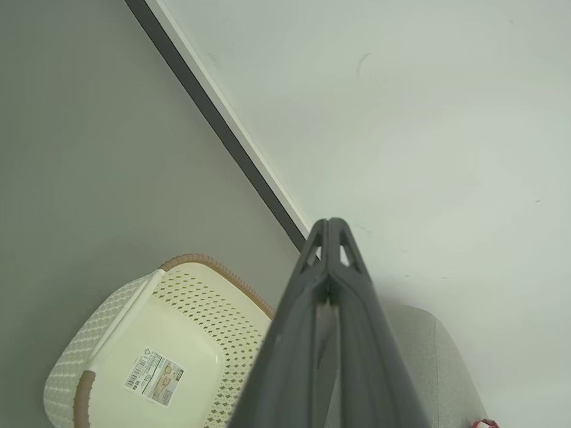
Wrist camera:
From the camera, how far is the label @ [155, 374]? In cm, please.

44.6

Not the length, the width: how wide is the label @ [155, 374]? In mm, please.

76

